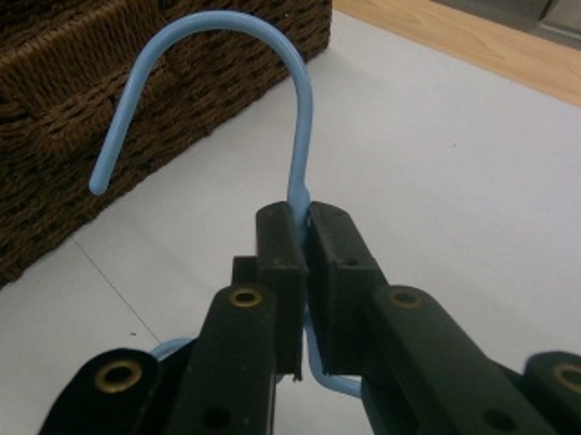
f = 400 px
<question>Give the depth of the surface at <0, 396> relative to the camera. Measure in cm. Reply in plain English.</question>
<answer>About 18.4 cm.</answer>
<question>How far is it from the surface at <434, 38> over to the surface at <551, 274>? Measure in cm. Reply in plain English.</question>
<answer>Around 24.2 cm.</answer>
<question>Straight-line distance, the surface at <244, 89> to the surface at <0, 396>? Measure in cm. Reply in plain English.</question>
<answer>Looks like 23.0 cm.</answer>
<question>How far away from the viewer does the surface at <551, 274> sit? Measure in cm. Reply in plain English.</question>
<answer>Around 21.6 cm.</answer>
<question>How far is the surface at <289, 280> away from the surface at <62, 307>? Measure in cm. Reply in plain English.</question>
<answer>I get 18.8 cm.</answer>
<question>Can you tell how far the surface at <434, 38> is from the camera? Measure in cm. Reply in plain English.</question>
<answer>36.4 cm, roughly.</answer>
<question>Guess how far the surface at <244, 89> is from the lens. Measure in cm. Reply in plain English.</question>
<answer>Roughly 27.7 cm.</answer>
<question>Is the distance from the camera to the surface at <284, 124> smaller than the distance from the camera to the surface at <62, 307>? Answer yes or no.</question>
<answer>No</answer>
